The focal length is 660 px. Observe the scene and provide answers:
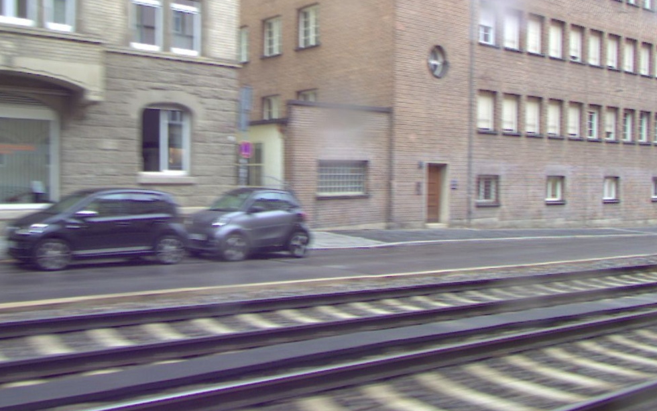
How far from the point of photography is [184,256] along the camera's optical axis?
13.7 meters

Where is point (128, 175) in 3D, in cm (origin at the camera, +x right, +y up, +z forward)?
(-538, 76, 1719)

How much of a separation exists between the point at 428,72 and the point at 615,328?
60.5 ft

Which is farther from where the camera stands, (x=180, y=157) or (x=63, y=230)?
(x=180, y=157)

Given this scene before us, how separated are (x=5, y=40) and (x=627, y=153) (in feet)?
105

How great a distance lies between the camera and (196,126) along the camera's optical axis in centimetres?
1869

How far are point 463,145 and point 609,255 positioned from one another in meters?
11.3

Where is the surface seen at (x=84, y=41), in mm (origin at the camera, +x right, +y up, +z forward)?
(-5897, 3844, 15266)

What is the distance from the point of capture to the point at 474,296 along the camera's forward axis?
421 inches

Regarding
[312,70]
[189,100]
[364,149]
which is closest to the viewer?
[189,100]

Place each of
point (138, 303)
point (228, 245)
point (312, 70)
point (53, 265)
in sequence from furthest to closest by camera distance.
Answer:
point (312, 70), point (228, 245), point (53, 265), point (138, 303)

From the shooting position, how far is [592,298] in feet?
31.7

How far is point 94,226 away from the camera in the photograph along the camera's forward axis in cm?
1149

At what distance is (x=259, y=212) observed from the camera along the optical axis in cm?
1437

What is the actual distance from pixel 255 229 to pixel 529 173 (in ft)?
63.6

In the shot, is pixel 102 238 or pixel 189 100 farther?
pixel 189 100

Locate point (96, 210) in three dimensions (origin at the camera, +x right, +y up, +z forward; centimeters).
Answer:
(-476, -12, 1300)

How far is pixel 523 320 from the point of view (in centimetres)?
824

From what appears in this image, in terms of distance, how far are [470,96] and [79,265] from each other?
1963 cm

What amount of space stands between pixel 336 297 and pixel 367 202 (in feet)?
47.8

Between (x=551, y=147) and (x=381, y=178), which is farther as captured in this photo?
(x=551, y=147)

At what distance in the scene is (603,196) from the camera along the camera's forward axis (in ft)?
116

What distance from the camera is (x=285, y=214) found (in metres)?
15.0
